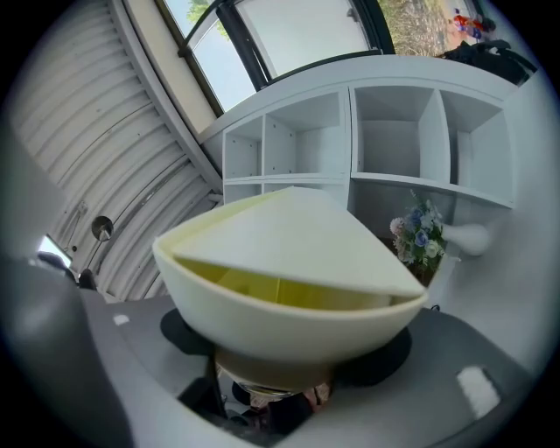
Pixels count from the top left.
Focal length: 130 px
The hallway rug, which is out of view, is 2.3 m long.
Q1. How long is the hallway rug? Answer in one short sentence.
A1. The hallway rug is 2.3 m long.

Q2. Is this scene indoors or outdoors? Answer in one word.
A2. Indoors

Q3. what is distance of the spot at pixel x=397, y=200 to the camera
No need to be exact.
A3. Roughly 65 cm.

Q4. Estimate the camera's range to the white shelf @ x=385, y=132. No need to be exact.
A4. 40 cm or so.

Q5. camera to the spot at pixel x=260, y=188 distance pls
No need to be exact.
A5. It's roughly 84 cm from the lens.

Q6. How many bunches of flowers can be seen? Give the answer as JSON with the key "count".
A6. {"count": 1}

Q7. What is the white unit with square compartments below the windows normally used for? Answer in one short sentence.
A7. It is normally used for storing and displaying things.

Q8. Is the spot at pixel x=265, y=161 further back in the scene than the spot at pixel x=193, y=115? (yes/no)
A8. No.

